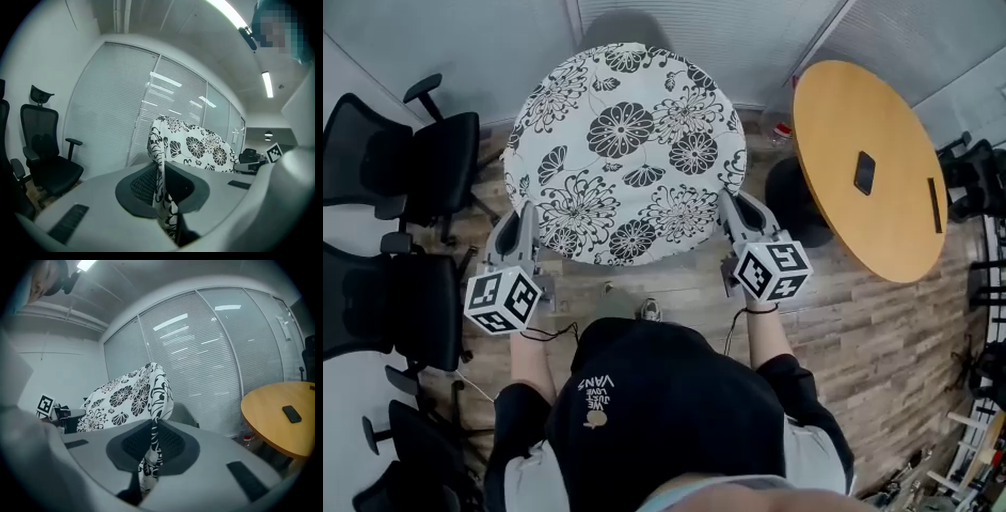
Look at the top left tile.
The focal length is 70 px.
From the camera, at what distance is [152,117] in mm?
354
